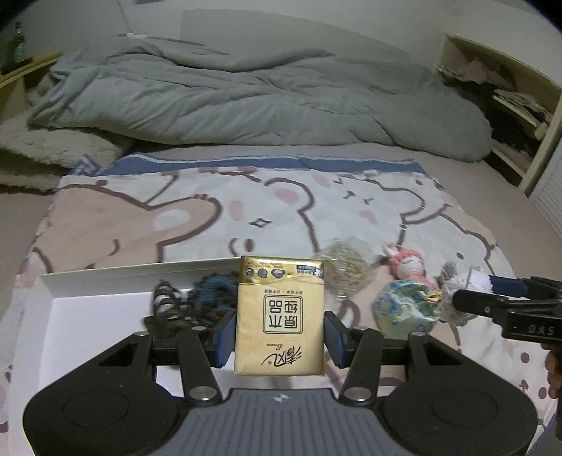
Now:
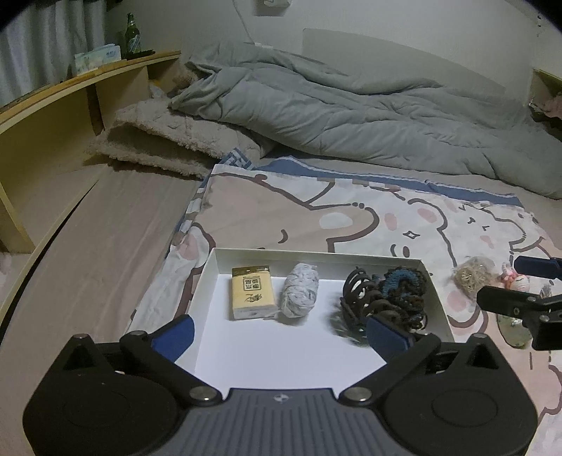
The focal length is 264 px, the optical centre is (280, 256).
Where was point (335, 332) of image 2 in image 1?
hidden
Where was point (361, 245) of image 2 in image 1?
[194, 244]
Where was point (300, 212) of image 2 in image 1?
[136, 215]
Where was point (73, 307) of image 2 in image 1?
out of view
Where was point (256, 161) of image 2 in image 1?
[108, 163]
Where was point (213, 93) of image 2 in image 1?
[62, 101]
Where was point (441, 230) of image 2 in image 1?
[303, 211]
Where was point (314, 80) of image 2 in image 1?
[183, 64]
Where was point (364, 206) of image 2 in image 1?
[207, 197]
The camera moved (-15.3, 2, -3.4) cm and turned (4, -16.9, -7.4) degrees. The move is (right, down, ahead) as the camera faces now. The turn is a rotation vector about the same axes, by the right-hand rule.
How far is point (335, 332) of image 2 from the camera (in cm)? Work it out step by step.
In image 1: hidden, so can't triangulate
Depth by eye ≈ 32.3 cm
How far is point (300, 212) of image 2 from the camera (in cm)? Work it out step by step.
In image 1: (136, 215)
Lens distortion: too large to triangulate
Depth by eye ≈ 50.5 cm
